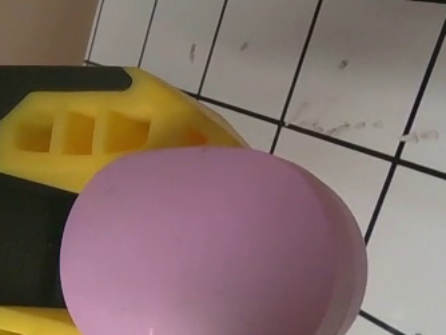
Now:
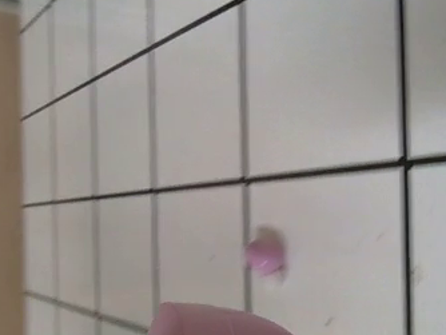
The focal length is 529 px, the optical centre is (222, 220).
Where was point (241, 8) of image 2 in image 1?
out of view
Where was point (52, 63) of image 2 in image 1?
out of view
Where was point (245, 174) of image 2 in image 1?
out of view
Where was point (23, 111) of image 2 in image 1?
out of view
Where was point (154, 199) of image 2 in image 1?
out of view
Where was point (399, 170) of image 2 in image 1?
out of view
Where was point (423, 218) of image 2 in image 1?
out of view
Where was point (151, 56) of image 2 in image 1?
out of view
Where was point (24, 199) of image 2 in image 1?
out of view
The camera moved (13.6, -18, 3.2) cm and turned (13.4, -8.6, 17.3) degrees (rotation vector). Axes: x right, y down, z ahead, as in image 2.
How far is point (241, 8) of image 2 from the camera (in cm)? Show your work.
Same point in image 1: out of view, so can't triangulate
Depth by eye ≈ 28.9 cm
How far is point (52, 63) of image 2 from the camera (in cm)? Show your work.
Same point in image 1: out of view, so can't triangulate
Depth by eye ≈ 52.6 cm
